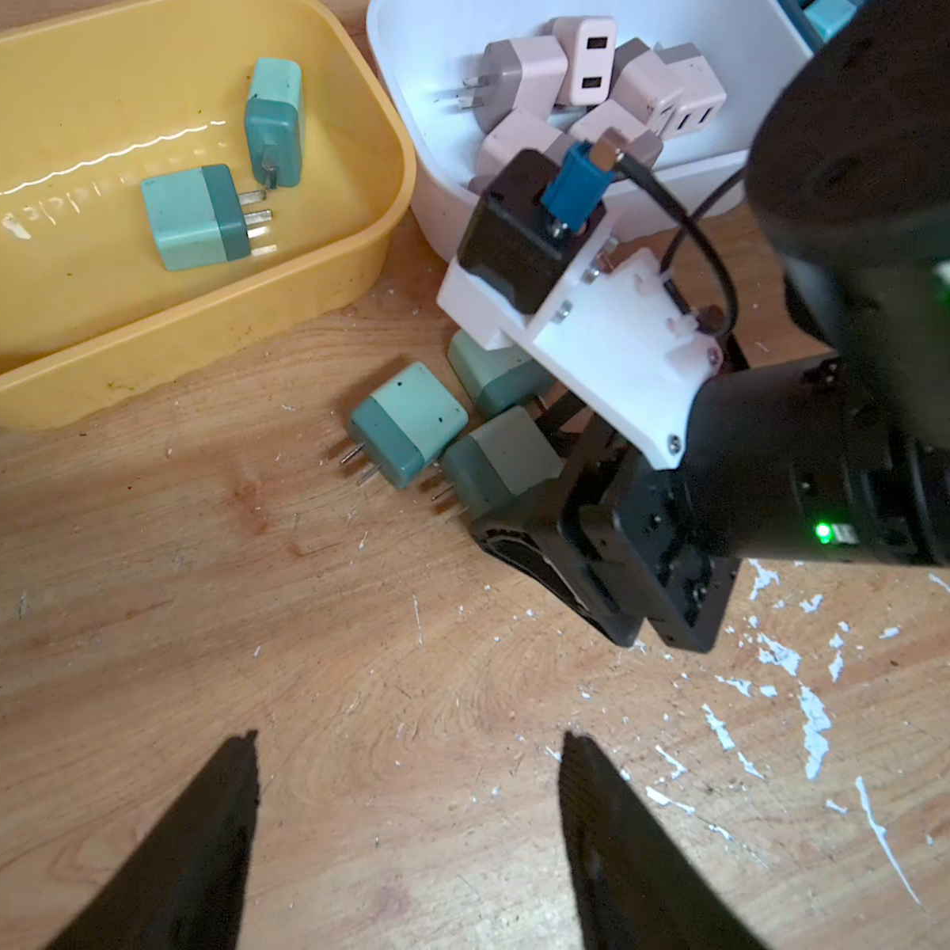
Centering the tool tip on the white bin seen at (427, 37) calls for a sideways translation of 1.6 centimeters right.
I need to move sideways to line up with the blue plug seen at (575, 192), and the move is 4.8 centimeters right.
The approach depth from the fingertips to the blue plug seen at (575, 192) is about 9.8 centimeters.
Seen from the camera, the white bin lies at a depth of 31.8 centimeters.
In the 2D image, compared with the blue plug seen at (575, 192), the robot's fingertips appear lower.
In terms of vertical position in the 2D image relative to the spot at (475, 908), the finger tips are further up.
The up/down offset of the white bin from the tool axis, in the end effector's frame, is 15.5 centimeters up.
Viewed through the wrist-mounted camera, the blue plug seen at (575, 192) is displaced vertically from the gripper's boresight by 8.3 centimeters up.
